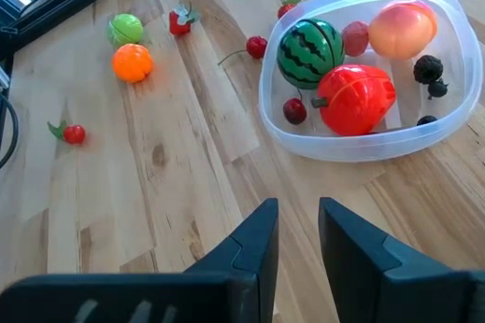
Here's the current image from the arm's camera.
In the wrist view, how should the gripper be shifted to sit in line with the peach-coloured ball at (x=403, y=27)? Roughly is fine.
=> right: 100 mm, up: 71 mm
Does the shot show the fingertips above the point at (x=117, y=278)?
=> yes
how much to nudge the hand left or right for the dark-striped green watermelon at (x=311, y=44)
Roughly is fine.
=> right: 25 mm
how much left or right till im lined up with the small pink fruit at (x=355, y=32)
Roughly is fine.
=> right: 72 mm
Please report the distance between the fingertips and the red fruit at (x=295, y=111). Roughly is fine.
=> 193 mm
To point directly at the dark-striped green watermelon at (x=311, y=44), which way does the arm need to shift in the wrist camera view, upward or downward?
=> up
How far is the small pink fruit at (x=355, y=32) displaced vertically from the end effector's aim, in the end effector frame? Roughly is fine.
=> up: 69 mm
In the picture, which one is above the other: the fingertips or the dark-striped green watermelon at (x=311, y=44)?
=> the dark-striped green watermelon at (x=311, y=44)
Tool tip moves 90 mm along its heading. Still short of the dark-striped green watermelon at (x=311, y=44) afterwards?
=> yes
